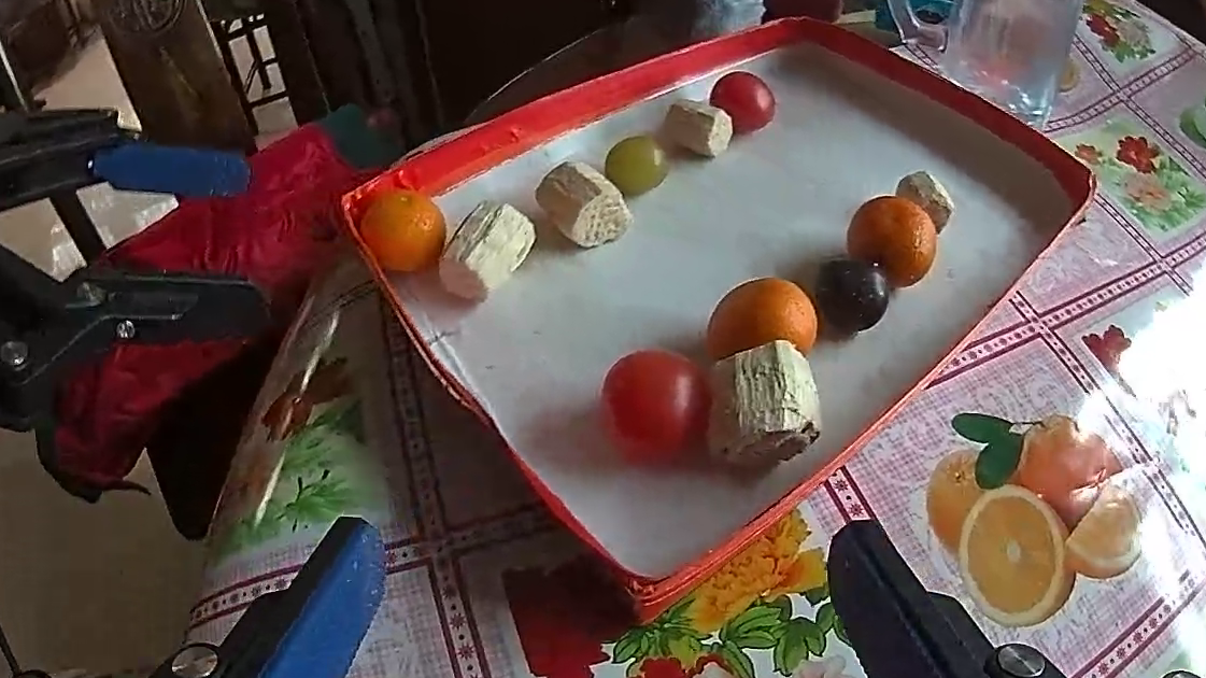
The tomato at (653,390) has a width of 0.03 m.
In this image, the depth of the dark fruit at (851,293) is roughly 0.22 m.
